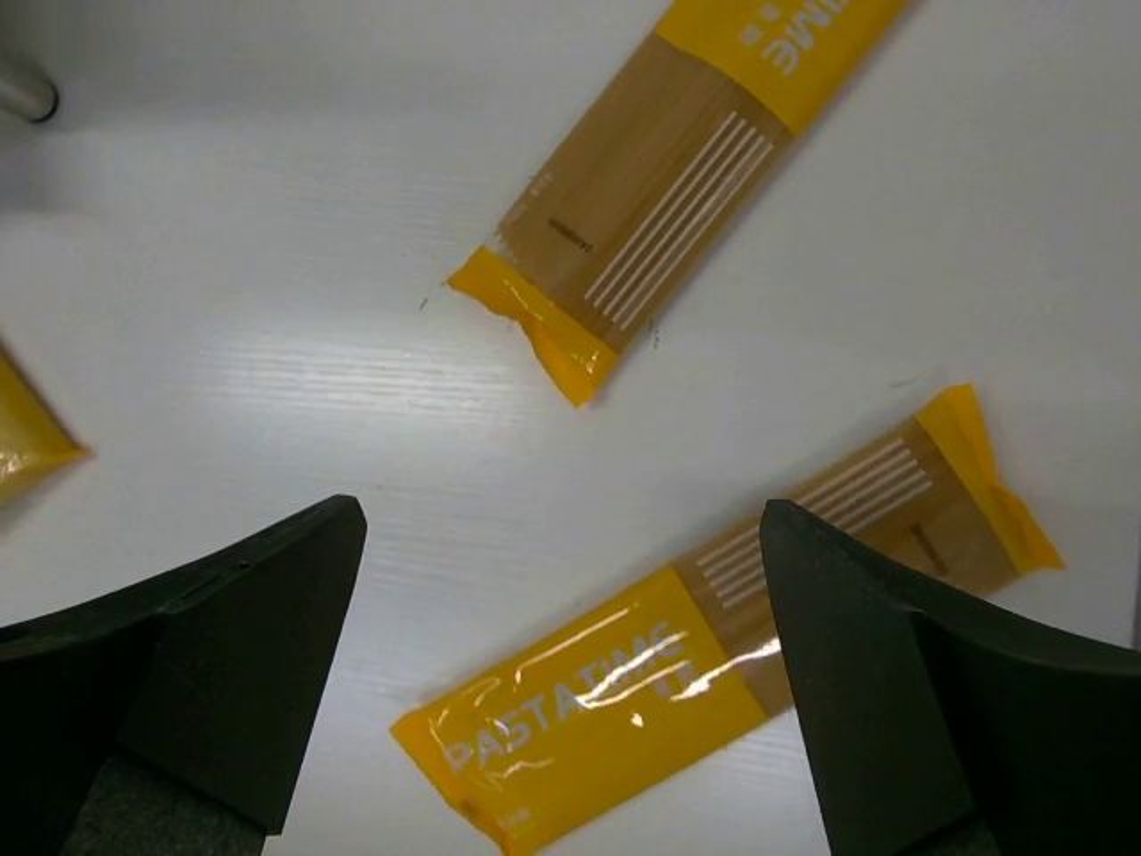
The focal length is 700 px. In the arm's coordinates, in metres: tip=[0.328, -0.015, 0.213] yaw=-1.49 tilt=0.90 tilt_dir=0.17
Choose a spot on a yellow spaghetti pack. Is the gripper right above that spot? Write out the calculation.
Yellow spaghetti pack: at (639, 191)
Spot straight below the gripper: (624, 471)
Offset right in the picture ≈ 0.009 m
Offset up in the picture ≈ 0.130 m
Picture right, in the arm's axes = (cos(yaw), sin(yaw)) = (cos(-1.49), sin(-1.49)) = (0.081, -0.997)
Picture up, in the arm's axes = (-sin(yaw), cos(yaw)) = (0.997, 0.081)
Move = offset right * picture right + offset up * picture up = 0.009 * (0.081, -0.997) + 0.130 * (0.997, 0.081) = (0.130, 0.002) m
Goal = tip + move = (0.328, -0.015) + (0.130, 0.002) = (0.458, -0.013) m
Distance to move = sqrt(0.130^2 + 0.002^2) = 0.130 m
Lined up (within 0.02 m)? 0.130 >= 0.02, so no
